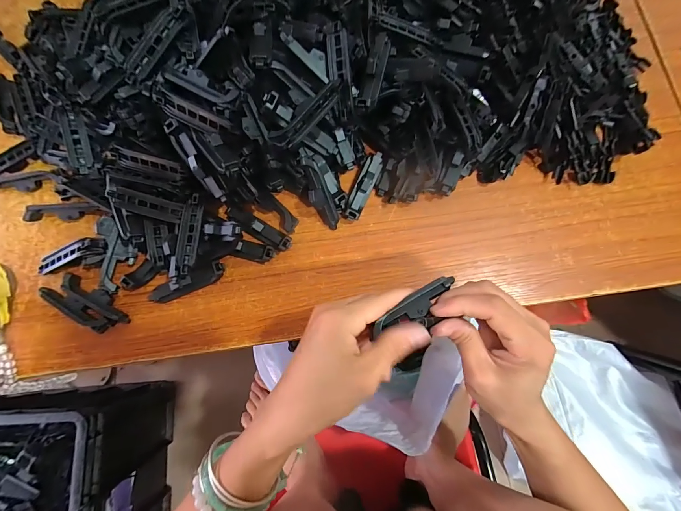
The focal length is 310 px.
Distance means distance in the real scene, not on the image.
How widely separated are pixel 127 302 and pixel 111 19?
0.837 ft

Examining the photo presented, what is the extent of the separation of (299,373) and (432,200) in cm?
22.0

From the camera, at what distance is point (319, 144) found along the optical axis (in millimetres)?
281

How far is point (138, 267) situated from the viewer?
309 mm

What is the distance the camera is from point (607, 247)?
1.019 feet

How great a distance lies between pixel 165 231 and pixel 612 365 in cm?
93.0

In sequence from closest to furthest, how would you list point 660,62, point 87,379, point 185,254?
point 185,254 → point 660,62 → point 87,379

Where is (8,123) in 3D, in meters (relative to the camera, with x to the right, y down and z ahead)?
(-0.352, -0.139, 0.329)

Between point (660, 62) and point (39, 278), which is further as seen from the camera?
point (660, 62)

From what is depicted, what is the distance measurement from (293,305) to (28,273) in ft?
0.87

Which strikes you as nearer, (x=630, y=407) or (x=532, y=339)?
(x=532, y=339)

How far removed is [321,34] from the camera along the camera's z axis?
269 mm

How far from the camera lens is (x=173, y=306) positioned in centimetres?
30.0

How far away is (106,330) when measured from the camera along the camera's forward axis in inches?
11.35

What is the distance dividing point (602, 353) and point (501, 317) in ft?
2.44

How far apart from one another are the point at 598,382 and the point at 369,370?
80.7 cm

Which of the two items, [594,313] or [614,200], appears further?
[594,313]

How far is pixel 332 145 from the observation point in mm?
285

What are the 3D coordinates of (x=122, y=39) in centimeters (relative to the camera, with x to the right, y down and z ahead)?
(-19.5, -19.3, 27.8)

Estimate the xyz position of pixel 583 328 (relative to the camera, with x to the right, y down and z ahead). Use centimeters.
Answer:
(69.2, 20.9, 88.5)

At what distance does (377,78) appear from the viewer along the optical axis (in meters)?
0.27

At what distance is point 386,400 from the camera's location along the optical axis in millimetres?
466

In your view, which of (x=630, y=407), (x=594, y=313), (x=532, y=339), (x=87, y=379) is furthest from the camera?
(x=594, y=313)
